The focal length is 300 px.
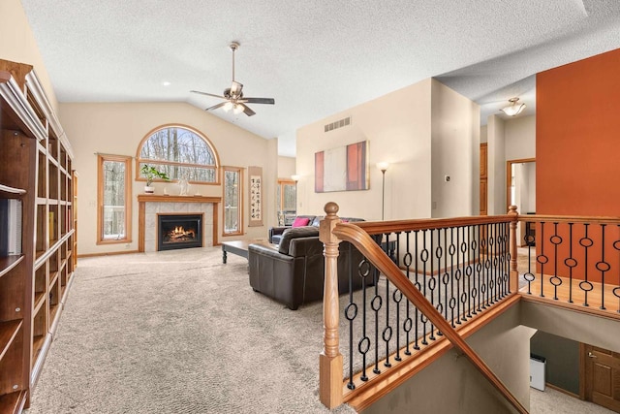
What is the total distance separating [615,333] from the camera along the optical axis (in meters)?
2.76

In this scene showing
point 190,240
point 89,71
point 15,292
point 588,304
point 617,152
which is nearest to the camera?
point 15,292

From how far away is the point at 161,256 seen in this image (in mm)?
6215

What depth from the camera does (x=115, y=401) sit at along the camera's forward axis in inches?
64.1

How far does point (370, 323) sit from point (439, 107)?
3606mm

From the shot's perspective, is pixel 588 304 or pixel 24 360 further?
pixel 588 304

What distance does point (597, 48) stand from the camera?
3.56 metres

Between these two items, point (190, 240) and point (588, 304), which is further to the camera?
point (190, 240)

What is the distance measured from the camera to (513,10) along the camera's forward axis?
118 inches

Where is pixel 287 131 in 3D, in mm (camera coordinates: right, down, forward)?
(-613, -2033, 7949)

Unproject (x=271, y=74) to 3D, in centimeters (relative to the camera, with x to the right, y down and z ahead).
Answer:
(-67, -233, 518)

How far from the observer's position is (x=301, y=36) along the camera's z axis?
12.9ft

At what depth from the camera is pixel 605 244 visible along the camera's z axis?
3.64 m

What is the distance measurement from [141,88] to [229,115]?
2100 mm

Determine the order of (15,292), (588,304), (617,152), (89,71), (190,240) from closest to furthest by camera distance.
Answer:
(15,292) → (588,304) → (617,152) → (89,71) → (190,240)

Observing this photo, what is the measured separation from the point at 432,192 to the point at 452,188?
663 millimetres

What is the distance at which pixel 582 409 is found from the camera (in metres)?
4.82

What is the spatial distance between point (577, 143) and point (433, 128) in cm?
177

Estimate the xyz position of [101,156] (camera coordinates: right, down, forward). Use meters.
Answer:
(-4.48, -1.08, 6.34)

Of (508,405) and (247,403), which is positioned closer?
(247,403)

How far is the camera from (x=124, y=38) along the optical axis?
4.16m

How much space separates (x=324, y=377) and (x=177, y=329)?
1582mm

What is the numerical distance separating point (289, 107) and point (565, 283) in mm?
5552
